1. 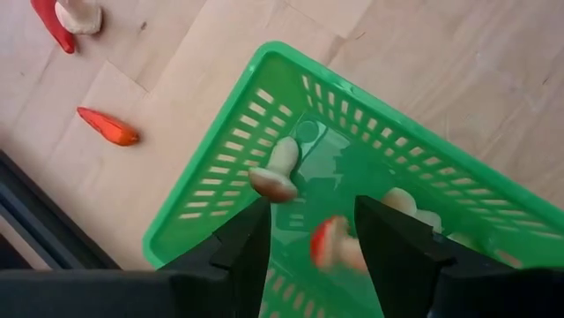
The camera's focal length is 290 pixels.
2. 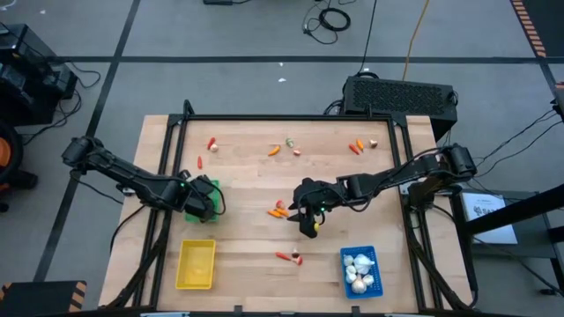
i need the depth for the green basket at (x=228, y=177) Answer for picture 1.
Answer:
I'd estimate 14.7 cm.
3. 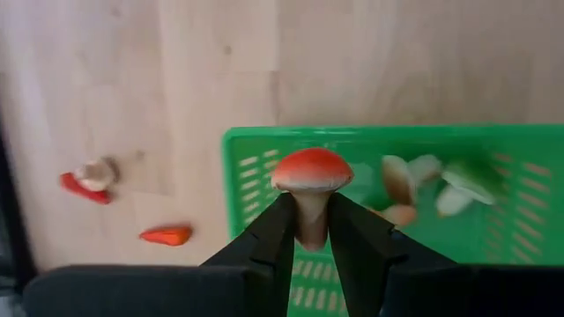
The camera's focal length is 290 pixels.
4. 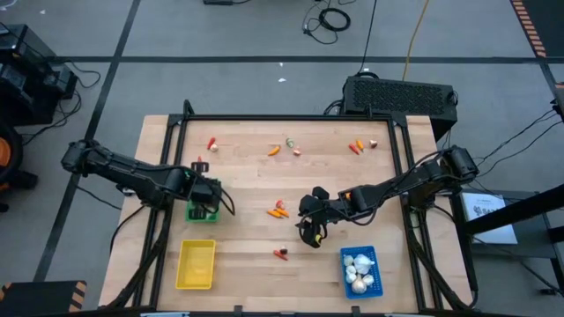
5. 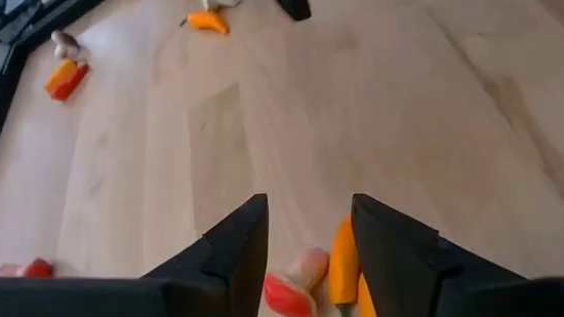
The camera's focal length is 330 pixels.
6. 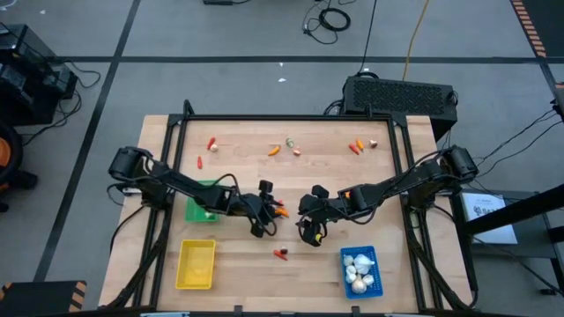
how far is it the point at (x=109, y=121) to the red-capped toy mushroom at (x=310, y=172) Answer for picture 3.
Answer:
Looks like 22.1 cm.
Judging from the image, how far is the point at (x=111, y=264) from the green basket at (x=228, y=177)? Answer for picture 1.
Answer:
My estimate is 12.1 cm.
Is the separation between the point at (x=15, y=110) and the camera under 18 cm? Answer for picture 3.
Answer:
no
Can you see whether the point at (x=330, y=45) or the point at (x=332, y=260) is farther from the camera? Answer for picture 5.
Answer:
The point at (x=330, y=45) is farther.
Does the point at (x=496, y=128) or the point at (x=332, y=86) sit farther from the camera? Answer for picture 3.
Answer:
The farther one is the point at (x=332, y=86).
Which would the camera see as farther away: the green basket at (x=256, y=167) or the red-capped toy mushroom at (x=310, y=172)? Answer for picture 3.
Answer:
The green basket is farther.
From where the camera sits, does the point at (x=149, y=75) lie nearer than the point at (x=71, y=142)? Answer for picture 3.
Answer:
yes
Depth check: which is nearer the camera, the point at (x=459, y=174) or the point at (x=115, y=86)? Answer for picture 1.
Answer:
The closer one is the point at (x=459, y=174).
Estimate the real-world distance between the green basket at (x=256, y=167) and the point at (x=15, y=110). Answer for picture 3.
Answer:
That's roughly 27.0 cm.
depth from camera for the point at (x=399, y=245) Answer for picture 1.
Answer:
Its depth is about 7.1 cm.
